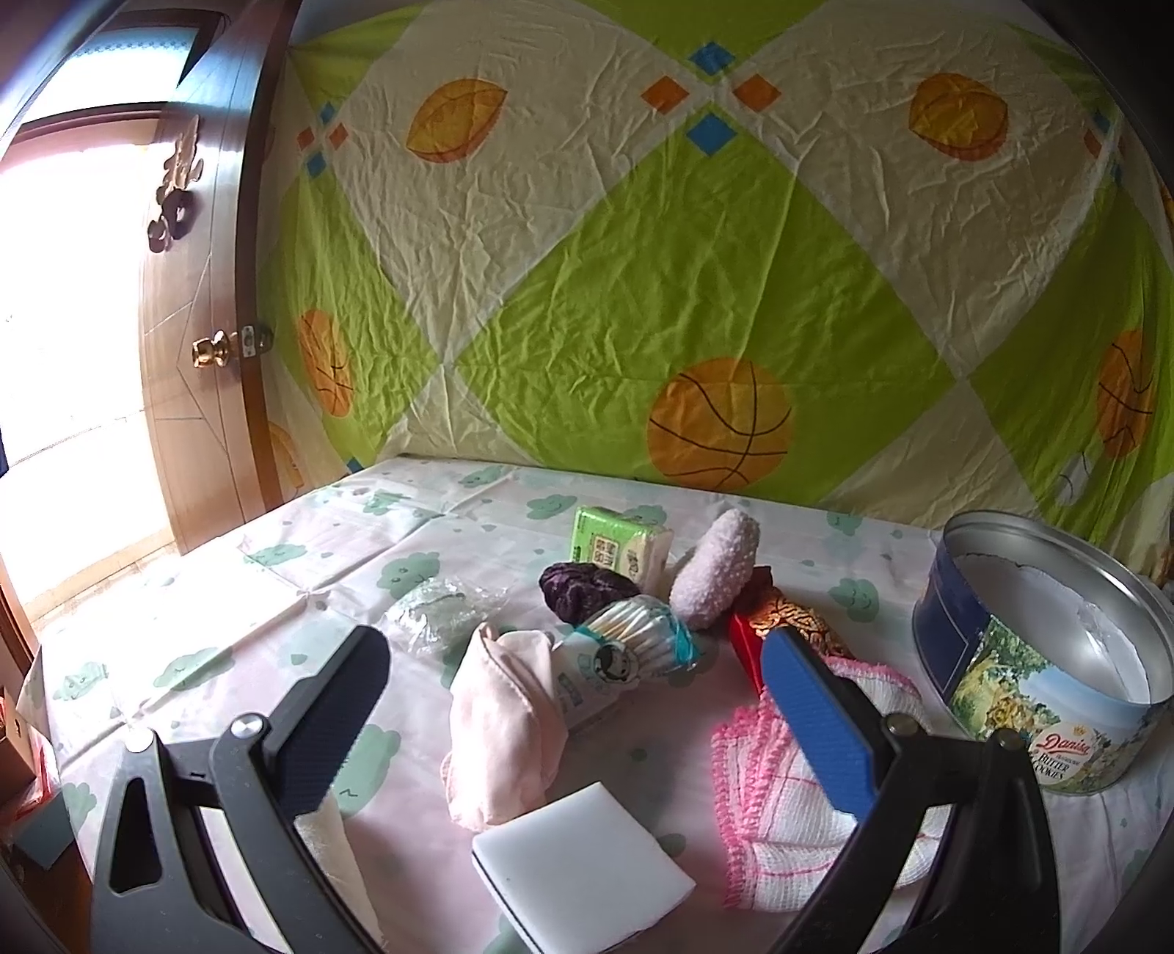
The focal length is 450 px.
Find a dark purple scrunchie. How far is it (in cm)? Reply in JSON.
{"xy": [577, 591], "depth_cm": 26.1}
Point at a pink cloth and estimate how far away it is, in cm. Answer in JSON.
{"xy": [507, 726], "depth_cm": 16.3}
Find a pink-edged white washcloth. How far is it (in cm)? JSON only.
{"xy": [780, 826], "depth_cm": 12.1}
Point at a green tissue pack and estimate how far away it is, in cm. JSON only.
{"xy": [613, 541], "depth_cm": 30.2}
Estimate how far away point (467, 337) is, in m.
0.48
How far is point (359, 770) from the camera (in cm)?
16.7
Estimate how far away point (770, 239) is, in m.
0.33
